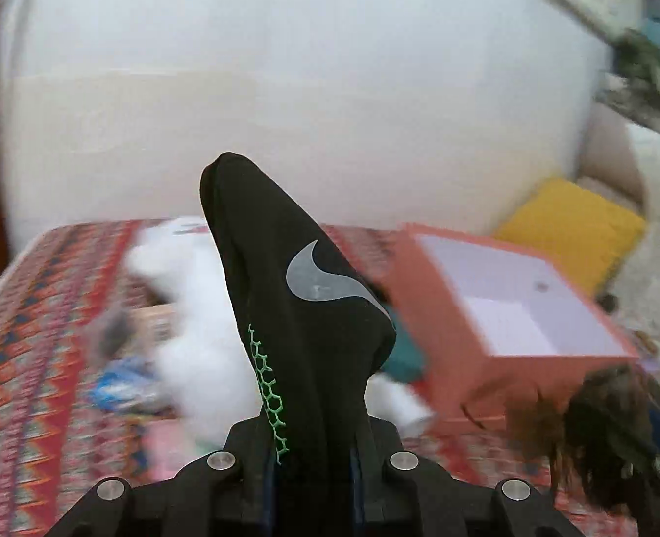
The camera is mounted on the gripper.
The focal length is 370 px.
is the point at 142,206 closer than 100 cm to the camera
Yes.
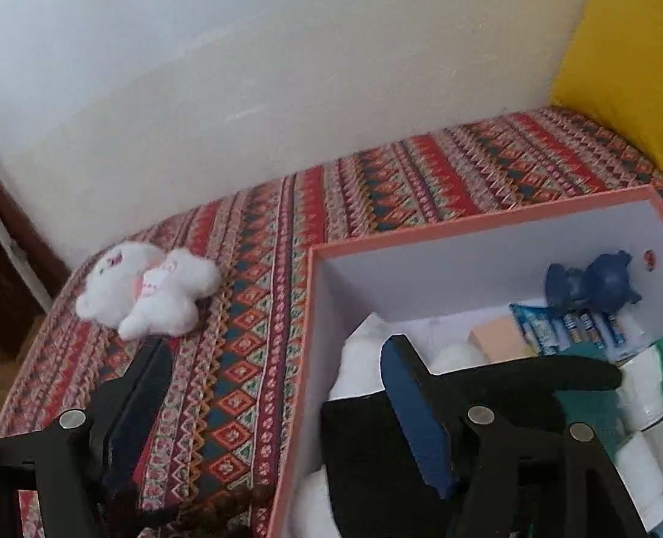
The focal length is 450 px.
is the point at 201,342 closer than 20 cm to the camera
No.
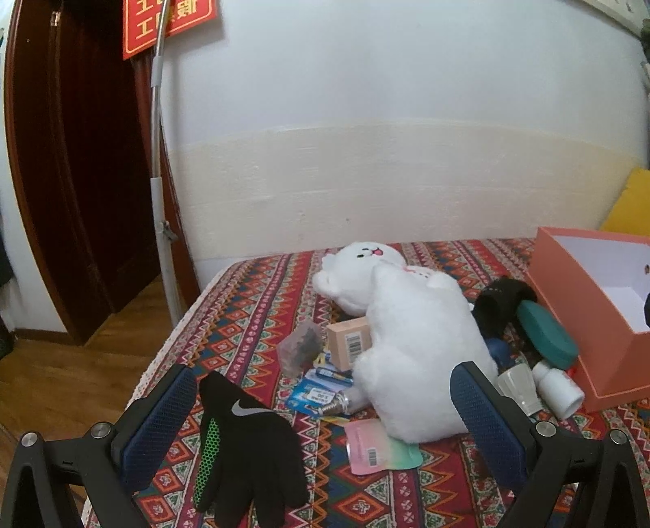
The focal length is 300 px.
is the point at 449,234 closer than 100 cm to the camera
Yes.
